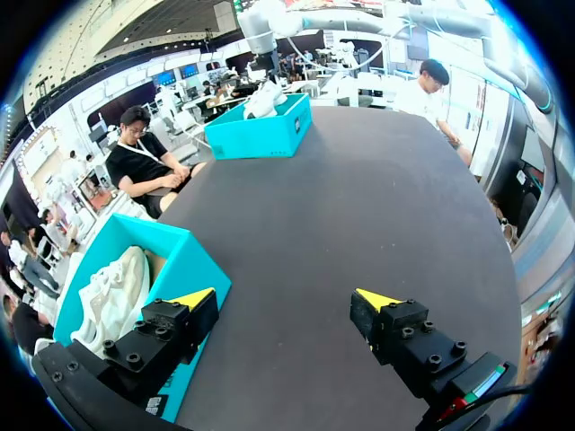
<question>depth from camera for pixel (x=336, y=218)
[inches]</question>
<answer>About 14.7 in.</answer>
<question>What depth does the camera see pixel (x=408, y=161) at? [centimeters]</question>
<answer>Looks like 47.9 cm.</answer>
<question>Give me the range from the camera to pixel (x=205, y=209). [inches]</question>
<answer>Depth: 18.3 in.</answer>
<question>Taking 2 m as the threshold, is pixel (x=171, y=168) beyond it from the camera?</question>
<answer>No.</answer>
